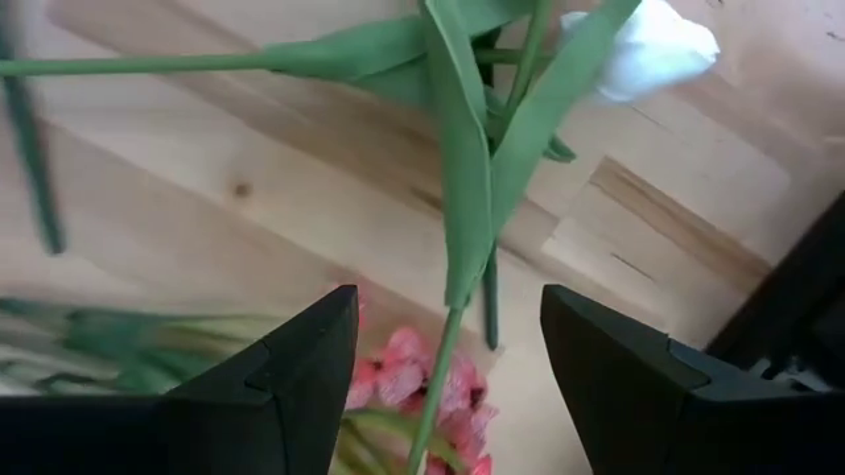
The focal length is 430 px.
If the arm adds an item to the left end of the row formed by the stem at x=145, y=65 and the white tulip bloom at x=664, y=53, which one does it go next to, the white tulip bloom at x=664, y=53 or the stem at x=145, y=65? -> the stem
In a top-bottom mirrored copy of this photo, which side shows the white tulip bloom at x=664, y=53, left or right? -> right
